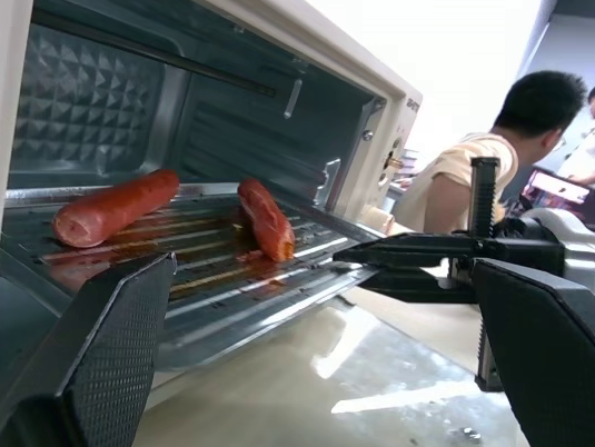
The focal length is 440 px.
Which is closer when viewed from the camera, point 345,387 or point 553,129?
point 345,387

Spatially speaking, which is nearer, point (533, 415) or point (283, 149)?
point (533, 415)

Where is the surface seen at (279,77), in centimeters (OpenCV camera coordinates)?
(-1.6, -12.8, 38.8)

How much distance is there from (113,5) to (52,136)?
114 millimetres

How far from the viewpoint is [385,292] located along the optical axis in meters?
0.269

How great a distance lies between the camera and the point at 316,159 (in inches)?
15.29

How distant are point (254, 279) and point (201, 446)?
0.280 feet

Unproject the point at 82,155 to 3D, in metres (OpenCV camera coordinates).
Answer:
(-0.189, -0.060, 0.384)

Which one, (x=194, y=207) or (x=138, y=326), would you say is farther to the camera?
(x=194, y=207)

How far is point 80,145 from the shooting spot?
379mm

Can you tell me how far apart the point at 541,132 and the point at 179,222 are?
1.102m

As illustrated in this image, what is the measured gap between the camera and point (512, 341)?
85mm

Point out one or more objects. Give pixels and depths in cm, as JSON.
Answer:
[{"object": "silver sausage tray", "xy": [212, 290], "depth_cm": 20.5}, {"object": "person", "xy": [492, 140], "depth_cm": 106.2}]

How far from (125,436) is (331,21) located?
222mm

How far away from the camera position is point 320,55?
0.250 m

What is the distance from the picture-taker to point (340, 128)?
14.68 inches

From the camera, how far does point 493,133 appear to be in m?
1.190

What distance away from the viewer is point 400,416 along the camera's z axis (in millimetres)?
280
